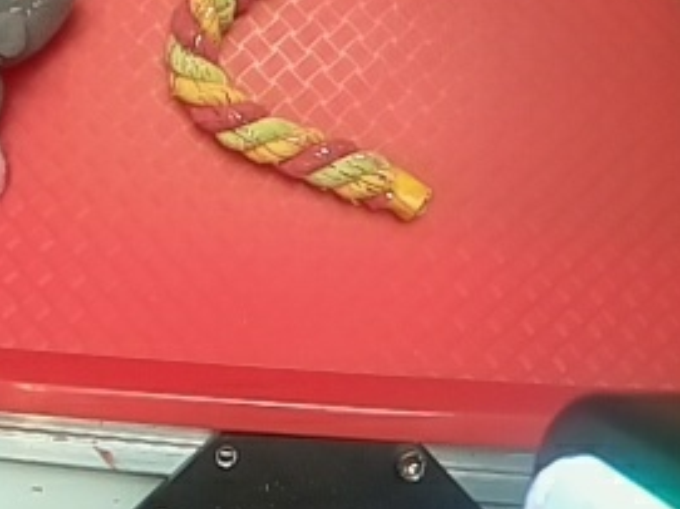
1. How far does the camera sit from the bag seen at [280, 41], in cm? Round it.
no bag visible
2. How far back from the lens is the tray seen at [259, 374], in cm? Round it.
28 centimeters
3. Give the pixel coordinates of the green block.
not found
